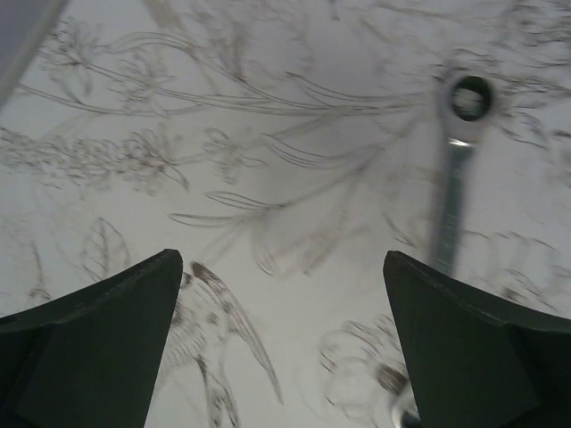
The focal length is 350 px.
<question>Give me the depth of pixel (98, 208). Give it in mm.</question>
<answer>240 mm.</answer>
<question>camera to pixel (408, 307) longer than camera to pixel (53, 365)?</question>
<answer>Yes.</answer>
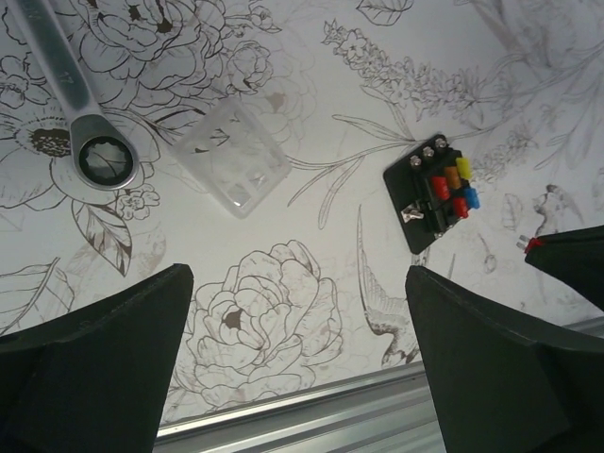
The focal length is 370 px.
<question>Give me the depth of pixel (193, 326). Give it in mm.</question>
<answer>252 mm.</answer>
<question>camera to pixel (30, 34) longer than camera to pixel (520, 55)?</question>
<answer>No.</answer>
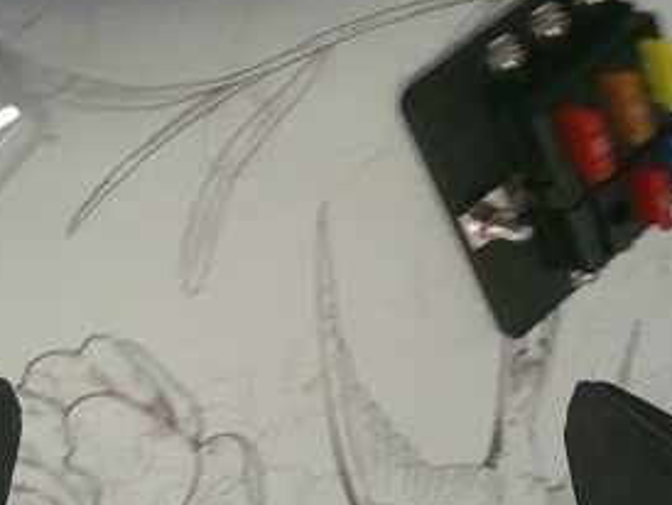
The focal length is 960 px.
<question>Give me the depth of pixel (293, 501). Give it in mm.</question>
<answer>264 mm.</answer>
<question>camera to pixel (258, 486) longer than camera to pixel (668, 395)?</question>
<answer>No.</answer>
